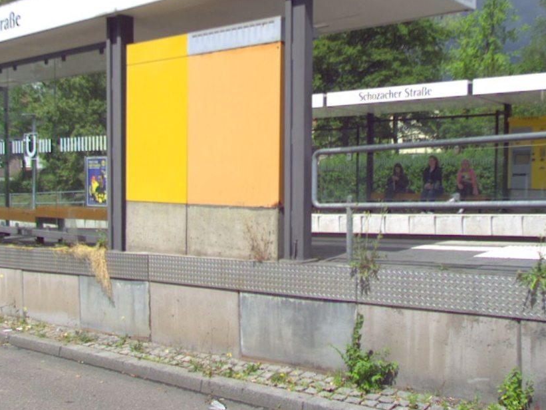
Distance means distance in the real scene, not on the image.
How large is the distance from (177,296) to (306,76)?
237 centimetres

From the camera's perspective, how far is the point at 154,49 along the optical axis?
642cm

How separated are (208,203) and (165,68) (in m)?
1.37

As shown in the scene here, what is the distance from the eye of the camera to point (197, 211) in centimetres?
609

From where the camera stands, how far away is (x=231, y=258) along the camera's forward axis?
5.75 meters

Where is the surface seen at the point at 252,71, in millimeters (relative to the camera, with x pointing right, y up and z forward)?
(-178, 1100, 5630)

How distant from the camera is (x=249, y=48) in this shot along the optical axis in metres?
5.66

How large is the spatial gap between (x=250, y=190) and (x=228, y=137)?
0.50m

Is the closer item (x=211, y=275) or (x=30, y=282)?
(x=211, y=275)

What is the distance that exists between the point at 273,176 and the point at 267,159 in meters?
0.16

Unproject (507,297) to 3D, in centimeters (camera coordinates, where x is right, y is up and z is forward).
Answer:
(147, -57, 425)

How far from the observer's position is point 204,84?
5986mm

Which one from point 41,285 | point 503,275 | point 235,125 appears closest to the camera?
point 503,275

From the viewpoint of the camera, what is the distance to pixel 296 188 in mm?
5404

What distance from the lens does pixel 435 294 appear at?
4.59 metres

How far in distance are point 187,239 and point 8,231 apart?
11.5ft

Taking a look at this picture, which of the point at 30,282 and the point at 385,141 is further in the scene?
the point at 30,282

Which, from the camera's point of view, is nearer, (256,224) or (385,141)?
(385,141)

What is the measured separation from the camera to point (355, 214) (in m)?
5.13

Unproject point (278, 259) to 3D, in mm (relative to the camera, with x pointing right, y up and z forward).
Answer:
(42, -441, 5509)

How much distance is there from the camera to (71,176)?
36.9 meters

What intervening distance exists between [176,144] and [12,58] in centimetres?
429

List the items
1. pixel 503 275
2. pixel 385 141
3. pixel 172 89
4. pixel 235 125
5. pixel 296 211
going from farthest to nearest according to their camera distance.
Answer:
pixel 172 89
pixel 235 125
pixel 296 211
pixel 385 141
pixel 503 275
